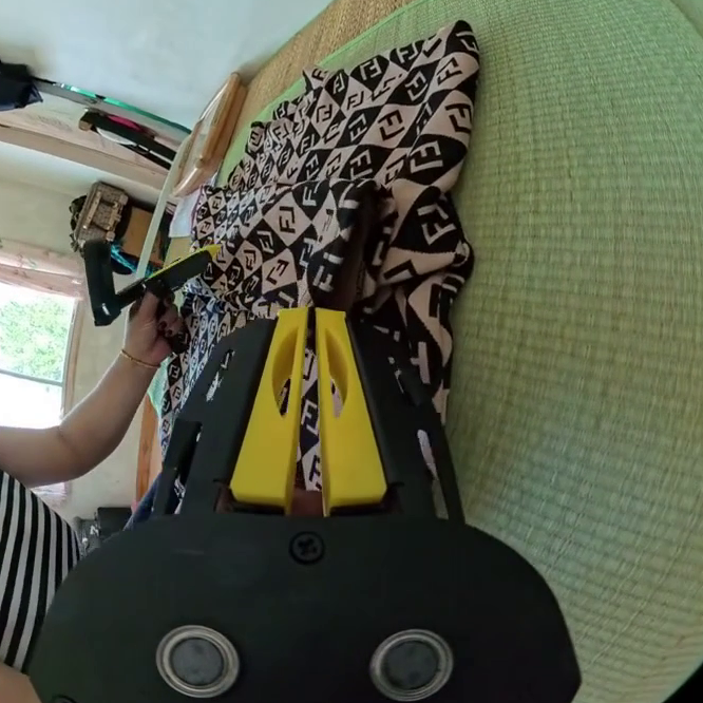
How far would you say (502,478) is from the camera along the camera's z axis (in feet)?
0.481

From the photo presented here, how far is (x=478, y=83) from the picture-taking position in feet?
0.560

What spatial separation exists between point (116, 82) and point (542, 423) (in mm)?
1518

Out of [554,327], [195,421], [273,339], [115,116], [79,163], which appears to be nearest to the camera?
[195,421]

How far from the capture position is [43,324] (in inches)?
84.50

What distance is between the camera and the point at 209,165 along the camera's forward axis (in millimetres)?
656

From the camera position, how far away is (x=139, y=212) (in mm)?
1961

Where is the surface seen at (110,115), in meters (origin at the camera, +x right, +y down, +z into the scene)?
(-1.038, -1.019, 0.747)

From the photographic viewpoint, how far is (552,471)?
131 mm

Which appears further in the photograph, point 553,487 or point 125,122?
point 125,122

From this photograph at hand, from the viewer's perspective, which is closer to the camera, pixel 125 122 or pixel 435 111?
pixel 435 111

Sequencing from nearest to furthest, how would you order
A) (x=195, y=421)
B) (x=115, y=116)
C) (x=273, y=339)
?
1. (x=195, y=421)
2. (x=273, y=339)
3. (x=115, y=116)

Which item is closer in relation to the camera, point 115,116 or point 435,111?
point 435,111

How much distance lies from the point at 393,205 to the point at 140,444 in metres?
4.205

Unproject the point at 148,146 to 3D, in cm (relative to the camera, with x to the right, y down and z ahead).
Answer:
(-90.1, -91.4, 92.6)

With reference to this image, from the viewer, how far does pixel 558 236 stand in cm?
14.0

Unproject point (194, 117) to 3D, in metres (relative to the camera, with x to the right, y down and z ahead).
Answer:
(-0.631, -0.965, 0.875)

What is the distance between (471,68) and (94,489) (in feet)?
14.941

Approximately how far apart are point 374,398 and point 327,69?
52.2 cm

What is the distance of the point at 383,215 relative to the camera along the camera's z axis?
17.9 cm

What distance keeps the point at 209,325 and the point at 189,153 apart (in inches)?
34.62

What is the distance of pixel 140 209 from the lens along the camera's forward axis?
1960mm

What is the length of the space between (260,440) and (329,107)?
1.332ft
